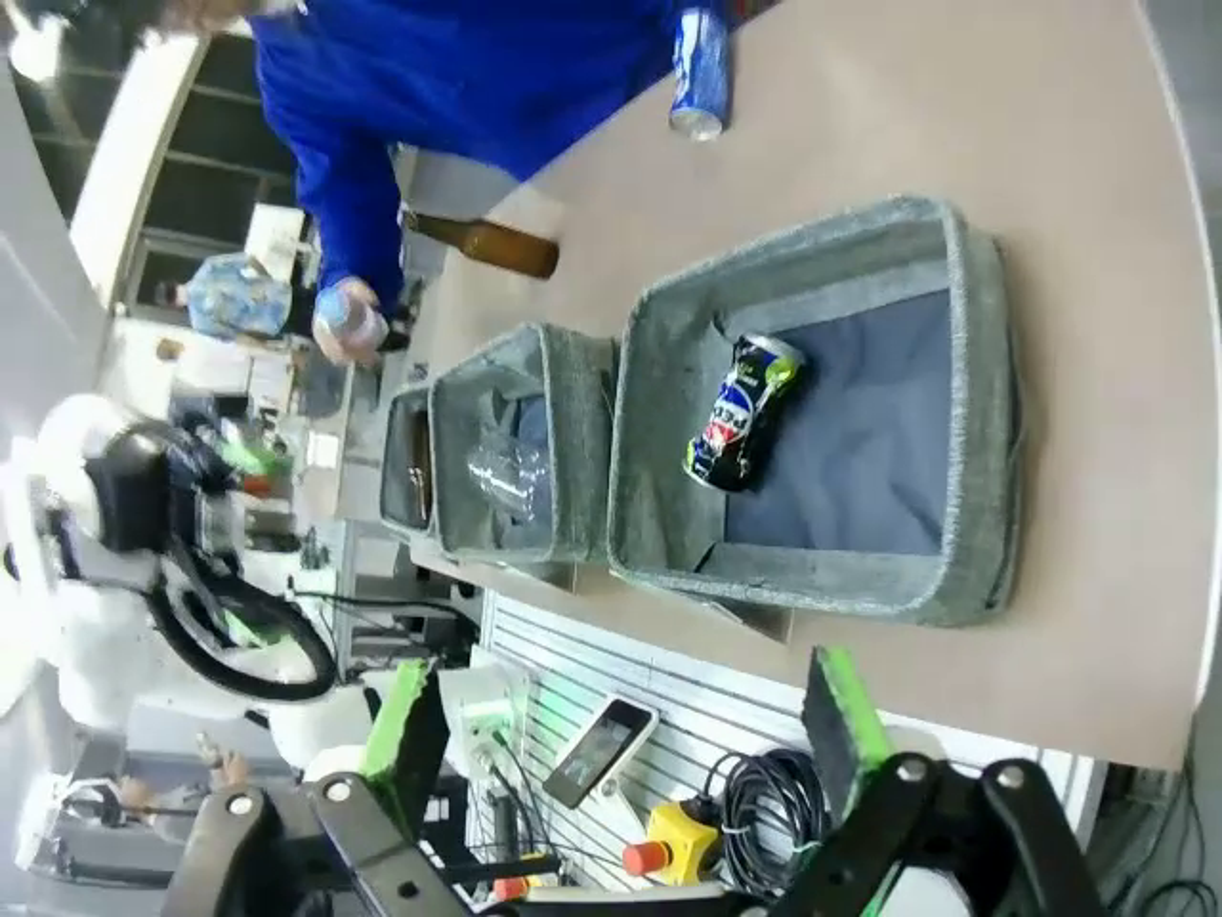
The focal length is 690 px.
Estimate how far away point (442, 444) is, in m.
0.83
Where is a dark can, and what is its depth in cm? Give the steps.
Position in the image: (743, 409)
Edge pixels: (711, 485), (777, 341)
Size in the image = sqrt((777 - 711)**2 + (485 - 341)**2) = 158 px
True size ~ 11.3 cm
Distance = focal length * true size / size in the image = 690 * 11.3 / 158 = 49.3 cm
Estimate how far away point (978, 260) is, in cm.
30.6
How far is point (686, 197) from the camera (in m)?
0.63
